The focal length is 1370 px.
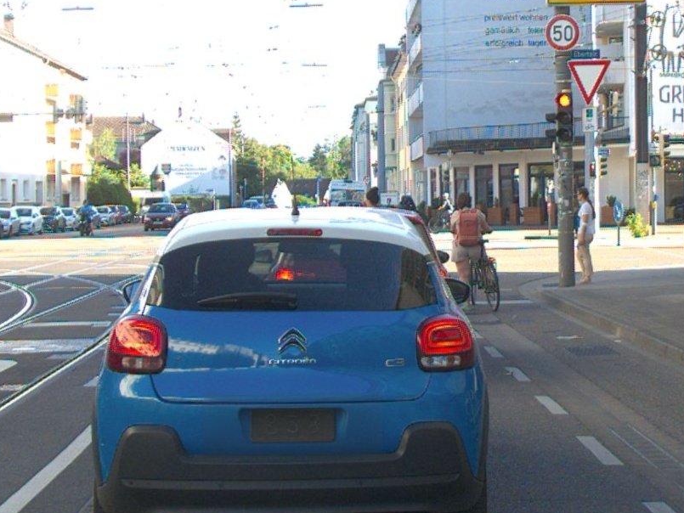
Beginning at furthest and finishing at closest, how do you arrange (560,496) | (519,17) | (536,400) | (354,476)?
(519,17)
(536,400)
(560,496)
(354,476)

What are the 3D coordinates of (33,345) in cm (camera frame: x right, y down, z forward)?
(-329, 90, 1502)

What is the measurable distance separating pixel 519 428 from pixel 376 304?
402 cm

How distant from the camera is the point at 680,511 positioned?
6.92 m

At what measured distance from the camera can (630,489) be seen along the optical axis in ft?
24.5

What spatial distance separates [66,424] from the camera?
9.72 meters

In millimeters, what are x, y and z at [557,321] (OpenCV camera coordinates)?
(2818, 812, 17781)

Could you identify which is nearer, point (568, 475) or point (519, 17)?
point (568, 475)

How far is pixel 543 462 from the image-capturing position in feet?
27.2

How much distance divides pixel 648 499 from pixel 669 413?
2.91 m

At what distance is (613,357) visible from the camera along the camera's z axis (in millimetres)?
13594

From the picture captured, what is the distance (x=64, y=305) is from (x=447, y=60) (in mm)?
54599

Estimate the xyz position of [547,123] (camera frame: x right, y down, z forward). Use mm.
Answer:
(11178, -6873, 73652)

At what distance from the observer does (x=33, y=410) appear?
1029 centimetres

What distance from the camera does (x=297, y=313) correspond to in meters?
5.63

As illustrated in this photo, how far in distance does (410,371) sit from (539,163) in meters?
64.8

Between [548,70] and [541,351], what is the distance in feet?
199

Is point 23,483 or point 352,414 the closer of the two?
point 352,414

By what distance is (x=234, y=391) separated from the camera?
5575 mm

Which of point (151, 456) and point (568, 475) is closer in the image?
point (151, 456)

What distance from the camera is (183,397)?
18.4 feet

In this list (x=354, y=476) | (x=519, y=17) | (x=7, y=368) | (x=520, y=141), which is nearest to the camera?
(x=354, y=476)

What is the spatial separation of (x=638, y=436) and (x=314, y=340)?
4230 millimetres
